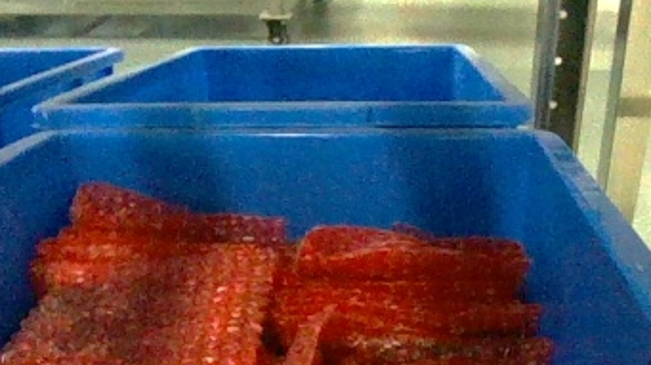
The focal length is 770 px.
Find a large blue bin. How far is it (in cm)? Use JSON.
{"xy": [210, 86], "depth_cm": 93.9}
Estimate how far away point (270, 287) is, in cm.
43.1
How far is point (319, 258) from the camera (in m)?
0.43
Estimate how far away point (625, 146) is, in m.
0.79
